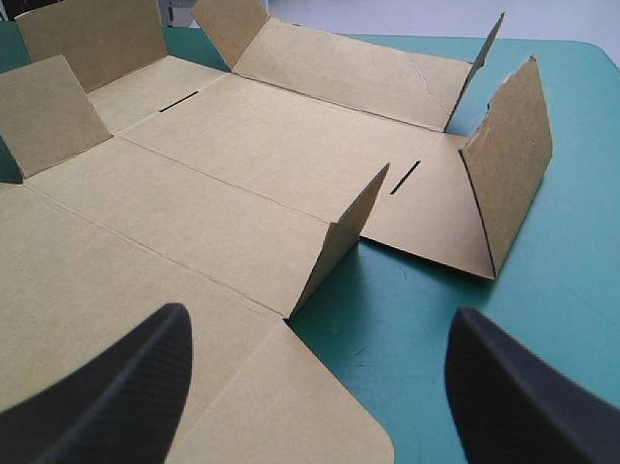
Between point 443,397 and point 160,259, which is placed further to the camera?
point 160,259

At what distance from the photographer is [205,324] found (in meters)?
0.323

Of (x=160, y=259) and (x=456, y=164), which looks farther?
(x=456, y=164)

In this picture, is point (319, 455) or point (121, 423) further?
point (319, 455)

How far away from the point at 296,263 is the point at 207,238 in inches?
2.87

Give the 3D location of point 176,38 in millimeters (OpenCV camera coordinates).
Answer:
(-181, -262, 669)

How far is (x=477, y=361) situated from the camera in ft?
0.340

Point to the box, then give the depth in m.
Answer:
(235,162), 0.457 m

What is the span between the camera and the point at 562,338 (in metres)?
0.320

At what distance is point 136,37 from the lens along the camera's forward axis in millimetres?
574

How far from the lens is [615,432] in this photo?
0.072m

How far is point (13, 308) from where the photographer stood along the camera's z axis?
330 mm

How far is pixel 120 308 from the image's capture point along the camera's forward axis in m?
0.332

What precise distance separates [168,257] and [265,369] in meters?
0.119

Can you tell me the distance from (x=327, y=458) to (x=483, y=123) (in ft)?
0.718

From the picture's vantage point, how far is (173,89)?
22.01 inches

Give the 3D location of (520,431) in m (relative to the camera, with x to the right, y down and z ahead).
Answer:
(0.035, 0.033, 0.085)

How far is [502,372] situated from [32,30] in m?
0.539
